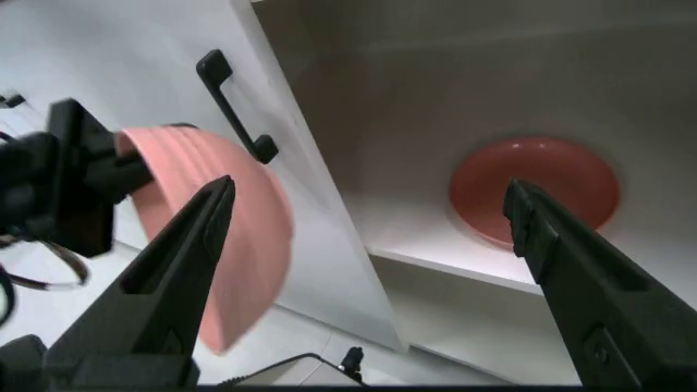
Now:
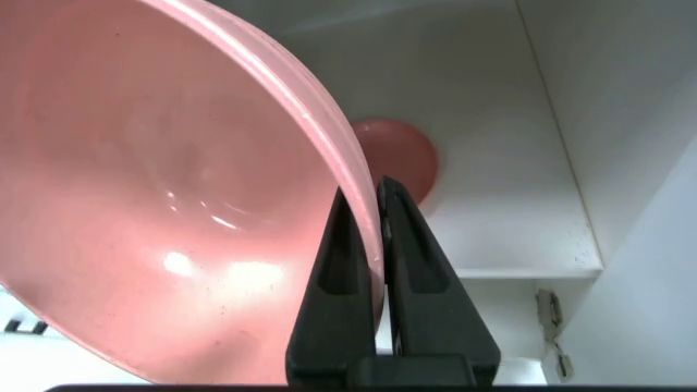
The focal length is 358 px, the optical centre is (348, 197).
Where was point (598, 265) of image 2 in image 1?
out of view
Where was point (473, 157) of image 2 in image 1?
[668, 192]
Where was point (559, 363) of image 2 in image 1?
out of view
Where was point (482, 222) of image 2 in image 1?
[675, 262]
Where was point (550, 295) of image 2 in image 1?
out of view
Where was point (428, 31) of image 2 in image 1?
[622, 51]
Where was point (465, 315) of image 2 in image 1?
on the gripper
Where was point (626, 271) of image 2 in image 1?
out of view
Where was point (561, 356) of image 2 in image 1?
out of view
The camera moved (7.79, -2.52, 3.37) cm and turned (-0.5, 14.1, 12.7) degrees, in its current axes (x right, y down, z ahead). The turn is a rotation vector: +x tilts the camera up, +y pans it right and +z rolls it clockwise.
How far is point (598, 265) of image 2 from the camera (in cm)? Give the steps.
Match in image 1: out of view, so can't triangulate
Depth ≈ 28.1 cm
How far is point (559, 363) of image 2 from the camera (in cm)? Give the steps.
Match in image 1: out of view, so can't triangulate
Depth ≈ 40.9 cm
